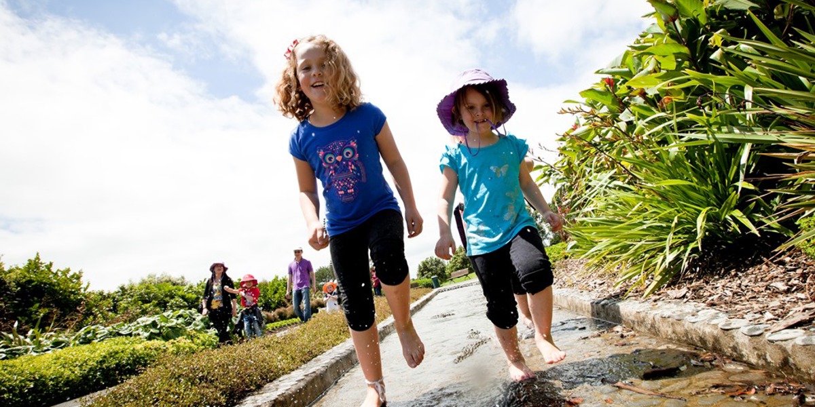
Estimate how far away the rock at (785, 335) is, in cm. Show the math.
Opposite edges: (766, 339), (804, 330)
Physical size: about 14.6 cm
Apparent size = sqrt((804 - 766)^2 + (339 - 330)^2) = 39 px
Focal length: about 480 px
Distance from the camera = focal length * physical size / apparent size = 480 * 14.6 / 39 = 179.7 cm
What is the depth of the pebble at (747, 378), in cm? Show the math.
Opposite edges: (728, 377), (765, 377)
Physical size: about 14.0 cm
Apparent size = 765 - 728 = 37 px
Distance from the camera = focal length * physical size / apparent size = 480 * 14.0 / 37 = 181.6 cm
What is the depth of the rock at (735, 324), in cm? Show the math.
Opposite edges: (717, 326), (749, 322)
Physical size: about 14.0 cm
Apparent size = sqrt((749 - 717)^2 + (326 - 322)^2) = 32 px
Distance from the camera = focal length * physical size / apparent size = 480 * 14.0 / 32 = 210.0 cm
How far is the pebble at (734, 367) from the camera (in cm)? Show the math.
Opposite edges: (722, 366), (749, 369)
Physical size: about 11.1 cm
Apparent size = sqrt((749 - 722)^2 + (369 - 366)^2) = 27 px
Distance from the camera = focal length * physical size / apparent size = 480 * 11.1 / 27 = 197.3 cm
